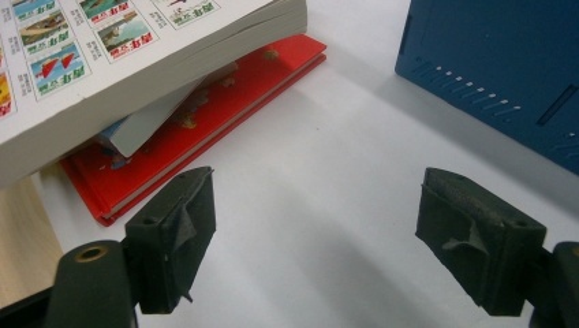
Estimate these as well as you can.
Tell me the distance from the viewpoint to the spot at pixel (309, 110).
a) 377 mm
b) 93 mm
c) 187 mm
c
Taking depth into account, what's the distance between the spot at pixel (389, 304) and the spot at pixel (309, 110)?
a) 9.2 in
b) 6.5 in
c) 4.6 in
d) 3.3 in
c
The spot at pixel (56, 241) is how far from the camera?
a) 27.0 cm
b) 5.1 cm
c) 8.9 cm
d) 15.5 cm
d
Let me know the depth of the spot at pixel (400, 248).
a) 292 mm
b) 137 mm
b
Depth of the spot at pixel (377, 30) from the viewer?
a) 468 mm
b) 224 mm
b
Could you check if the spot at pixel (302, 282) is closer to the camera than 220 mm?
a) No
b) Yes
b
